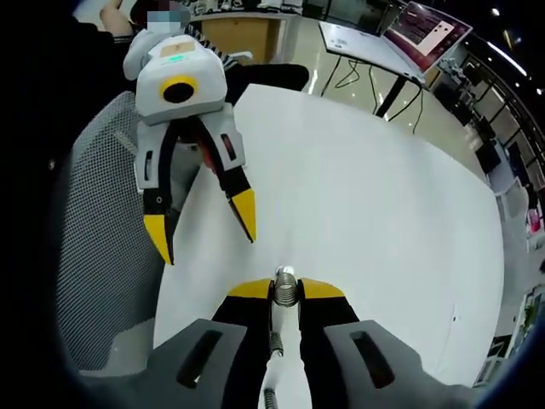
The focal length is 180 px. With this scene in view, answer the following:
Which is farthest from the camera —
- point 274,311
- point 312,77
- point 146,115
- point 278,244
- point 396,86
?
point 312,77

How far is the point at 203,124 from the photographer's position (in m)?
0.139

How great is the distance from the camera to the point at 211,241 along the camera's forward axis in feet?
0.755

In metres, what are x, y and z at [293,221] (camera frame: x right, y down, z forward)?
(0.021, 0.026, 0.252)

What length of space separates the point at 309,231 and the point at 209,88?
0.691ft

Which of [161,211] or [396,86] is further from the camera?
[396,86]

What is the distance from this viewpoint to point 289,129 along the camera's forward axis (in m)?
0.322

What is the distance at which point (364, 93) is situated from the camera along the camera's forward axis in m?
1.574

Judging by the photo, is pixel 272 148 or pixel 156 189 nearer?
pixel 156 189

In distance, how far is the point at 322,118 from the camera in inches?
13.72

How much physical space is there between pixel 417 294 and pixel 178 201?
1.440ft

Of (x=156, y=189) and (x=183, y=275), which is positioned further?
(x=183, y=275)

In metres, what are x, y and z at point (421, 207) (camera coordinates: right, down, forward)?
(0.294, 0.009, 0.288)

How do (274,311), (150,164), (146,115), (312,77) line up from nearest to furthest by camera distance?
(146,115), (150,164), (274,311), (312,77)

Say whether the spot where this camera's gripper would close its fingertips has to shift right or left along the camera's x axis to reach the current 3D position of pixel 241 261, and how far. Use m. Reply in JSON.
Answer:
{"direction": "left", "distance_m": 0.052}

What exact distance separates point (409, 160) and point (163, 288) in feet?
1.762

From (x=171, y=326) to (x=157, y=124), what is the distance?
249 millimetres

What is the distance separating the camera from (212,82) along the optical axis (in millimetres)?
98

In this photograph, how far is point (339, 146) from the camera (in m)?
0.320

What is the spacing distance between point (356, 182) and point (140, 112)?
0.311 metres

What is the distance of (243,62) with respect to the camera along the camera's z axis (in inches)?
31.77

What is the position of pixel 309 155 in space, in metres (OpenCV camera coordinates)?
(0.054, -0.082, 0.302)

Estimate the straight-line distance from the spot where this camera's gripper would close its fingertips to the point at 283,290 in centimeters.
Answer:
1.9

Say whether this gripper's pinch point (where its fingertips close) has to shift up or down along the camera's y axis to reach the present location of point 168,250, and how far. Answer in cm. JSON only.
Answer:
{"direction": "up", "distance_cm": 2.2}

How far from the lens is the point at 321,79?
63.26 inches

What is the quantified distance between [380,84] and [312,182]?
2354 mm

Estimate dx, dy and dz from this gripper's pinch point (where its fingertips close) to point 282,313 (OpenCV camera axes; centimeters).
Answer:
(0.1, 8.0, 7.4)
